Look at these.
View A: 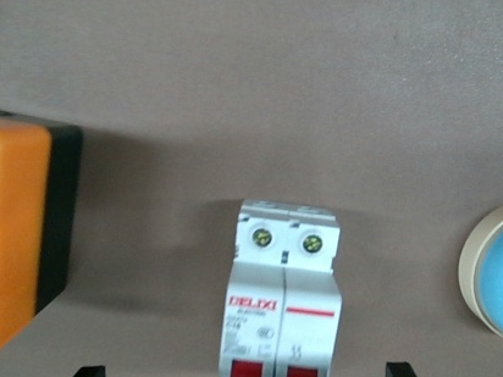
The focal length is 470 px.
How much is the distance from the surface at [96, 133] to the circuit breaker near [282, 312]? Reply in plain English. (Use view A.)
I'd say 0.114 m.
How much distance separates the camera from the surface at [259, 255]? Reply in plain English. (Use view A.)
The surface at [259, 255] sits about 0.163 m away.
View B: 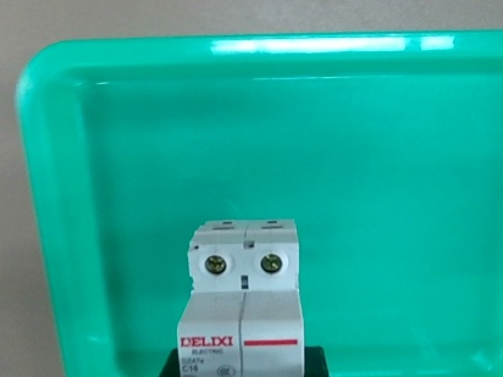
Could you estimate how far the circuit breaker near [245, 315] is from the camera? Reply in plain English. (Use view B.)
The camera is 0.137 m from the circuit breaker near [245, 315].
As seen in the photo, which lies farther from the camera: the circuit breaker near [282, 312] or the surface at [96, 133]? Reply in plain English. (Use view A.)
I'd go with the surface at [96, 133].
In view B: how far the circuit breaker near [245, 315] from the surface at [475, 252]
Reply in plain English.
0.236 m
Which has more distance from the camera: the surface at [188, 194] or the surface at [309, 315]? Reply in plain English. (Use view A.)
Looks like the surface at [188, 194].
